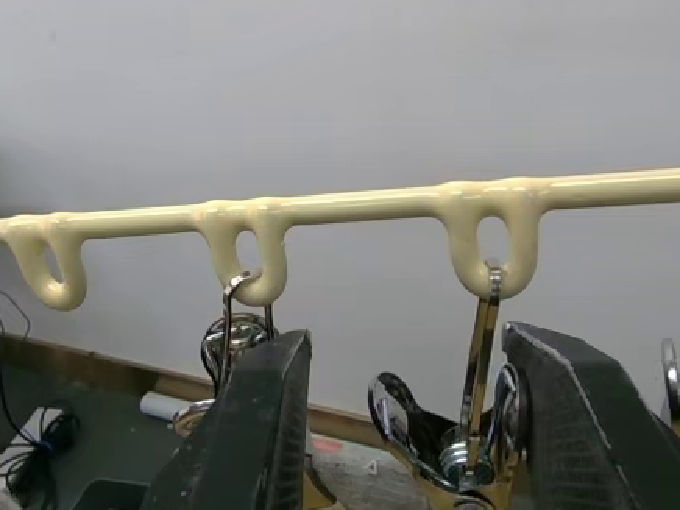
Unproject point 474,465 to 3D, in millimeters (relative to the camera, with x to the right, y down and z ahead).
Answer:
(25, 40, 112)

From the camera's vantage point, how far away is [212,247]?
0.429ft

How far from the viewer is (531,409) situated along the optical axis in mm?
91

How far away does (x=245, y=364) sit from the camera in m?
0.084

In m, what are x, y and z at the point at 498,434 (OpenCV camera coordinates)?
(0.030, 0.033, 0.111)

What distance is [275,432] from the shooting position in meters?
0.070

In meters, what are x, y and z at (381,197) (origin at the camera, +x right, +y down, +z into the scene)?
(0.008, -0.011, 0.121)

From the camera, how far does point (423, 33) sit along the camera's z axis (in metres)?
0.753

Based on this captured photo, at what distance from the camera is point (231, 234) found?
0.399 feet

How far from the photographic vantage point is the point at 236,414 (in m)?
0.072

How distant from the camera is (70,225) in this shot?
0.442 ft

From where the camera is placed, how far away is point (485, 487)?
112 mm
